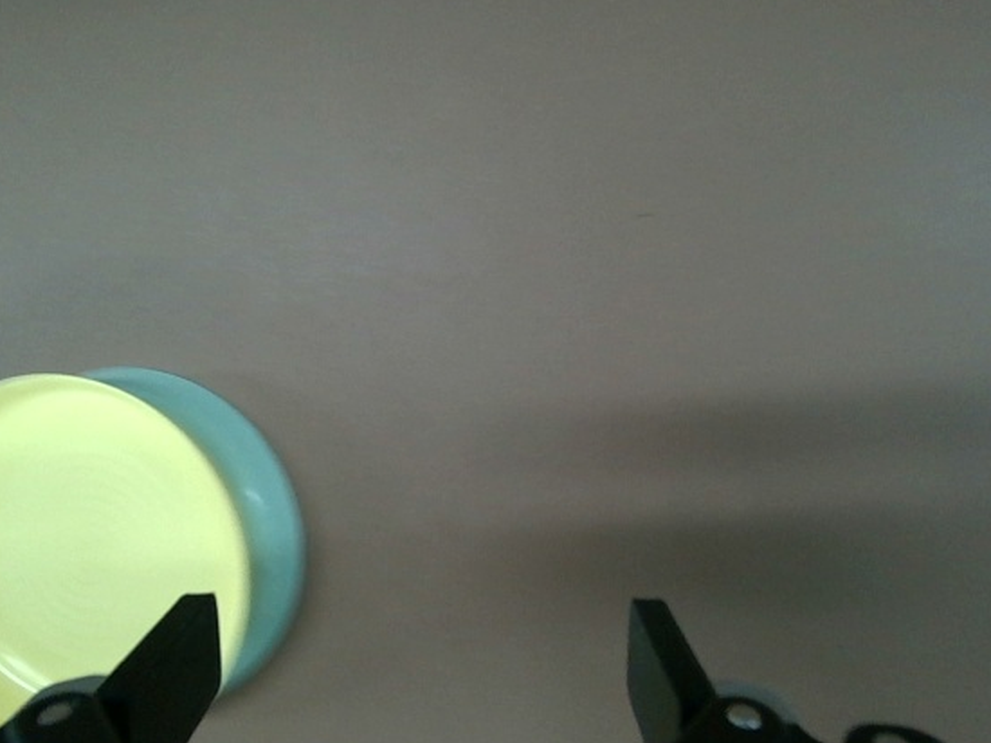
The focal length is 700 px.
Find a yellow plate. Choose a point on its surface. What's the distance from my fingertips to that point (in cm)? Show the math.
Where the fingertips would meet: pixel (432, 615), depth ≈ 16.4 cm
Yellow plate: pixel (63, 511), depth ≈ 34.2 cm
Ahead = object depth - fingertip depth = 34.2 - 16.4 = 17.8 cm
Right of the fingertips ≈ -19.4 cm
Down from the fingertips ≈ 1.4 cm
Total distance = sqrt(ahead^2 + right^2 + down^2) = sqrt(17.8^2 + (-19.4)^2 + 1.4^2) = 26.4 cm
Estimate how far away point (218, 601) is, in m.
0.327
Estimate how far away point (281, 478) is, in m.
0.350
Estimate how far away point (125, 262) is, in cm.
35.9
